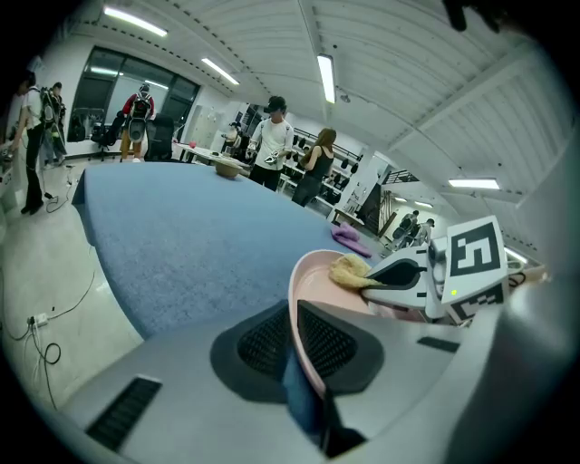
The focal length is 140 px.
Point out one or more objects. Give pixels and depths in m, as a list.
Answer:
- sponge (349,271): 0.203 m

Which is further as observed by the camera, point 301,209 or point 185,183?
point 301,209

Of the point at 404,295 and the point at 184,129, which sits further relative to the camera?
the point at 184,129

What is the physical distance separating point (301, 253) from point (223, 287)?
0.501 ft

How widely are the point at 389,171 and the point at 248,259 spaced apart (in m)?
5.373

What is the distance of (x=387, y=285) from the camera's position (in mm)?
159

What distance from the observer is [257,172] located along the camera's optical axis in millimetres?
1583

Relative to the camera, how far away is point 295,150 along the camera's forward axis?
3117 millimetres

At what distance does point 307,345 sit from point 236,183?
506 millimetres

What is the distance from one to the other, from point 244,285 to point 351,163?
351.4 centimetres

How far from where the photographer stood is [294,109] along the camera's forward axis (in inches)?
124.84

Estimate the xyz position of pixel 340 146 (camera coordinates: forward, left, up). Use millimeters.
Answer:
(3554, -1512, 2559)

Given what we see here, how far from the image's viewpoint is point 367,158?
9.612 ft

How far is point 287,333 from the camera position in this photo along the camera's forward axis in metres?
0.092

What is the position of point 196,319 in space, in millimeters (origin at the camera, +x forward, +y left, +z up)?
(82, 72, -67)

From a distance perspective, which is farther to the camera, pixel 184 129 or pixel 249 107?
pixel 249 107

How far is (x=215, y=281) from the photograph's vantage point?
0.396 feet

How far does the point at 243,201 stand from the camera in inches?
13.32
